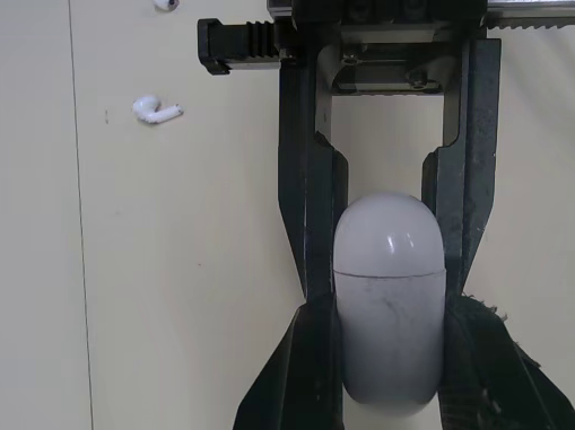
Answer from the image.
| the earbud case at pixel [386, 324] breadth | 2.0 centimeters |
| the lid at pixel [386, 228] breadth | 2.0 centimeters |
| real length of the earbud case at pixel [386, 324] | 4.1 centimeters |
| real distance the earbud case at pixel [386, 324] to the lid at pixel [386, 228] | 1.7 centimeters |
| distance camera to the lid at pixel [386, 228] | 7.9 centimeters |
